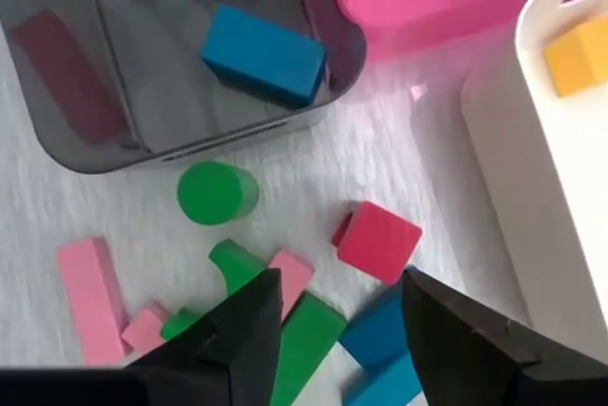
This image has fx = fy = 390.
Relative to my fingers, the red cube is on my right.
For the fingers to point right at the blue block, the wrist-cam view says move up.
To touch the green cylinder, the robot must shift its gripper five centimetres to the left, zero centimetres up and eight centimetres forward.
In the pointing direction, the distance still to close between the jaws and the red cube is seven centimetres.
